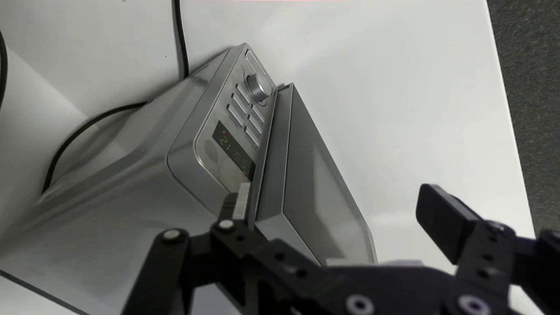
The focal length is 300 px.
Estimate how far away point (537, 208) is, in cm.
181.2
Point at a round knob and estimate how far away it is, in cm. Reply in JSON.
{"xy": [259, 86], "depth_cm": 32.9}
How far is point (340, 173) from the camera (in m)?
0.525
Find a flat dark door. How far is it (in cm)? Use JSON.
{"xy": [319, 175], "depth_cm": 37.5}
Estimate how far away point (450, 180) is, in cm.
51.9
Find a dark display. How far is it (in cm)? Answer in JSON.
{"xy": [234, 150], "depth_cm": 25.0}
